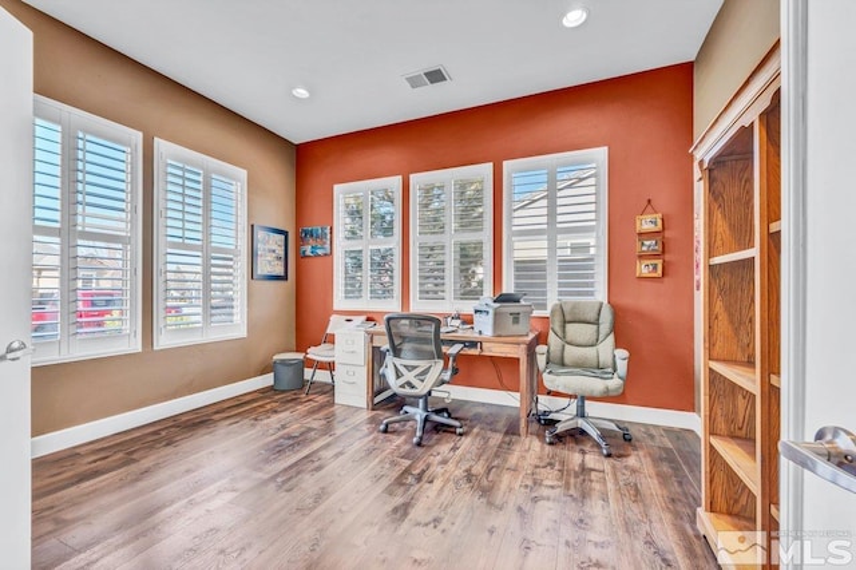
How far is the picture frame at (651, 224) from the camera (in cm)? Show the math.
Edge pixels: (636, 223), (663, 223)
True size ≈ 23.2 cm
Apparent size = 663 - 636 = 27 px
Focal length ≈ 360 px
Depth = focal length · true size / apparent size = 360 · 23.2 / 27 = 309.3 cm
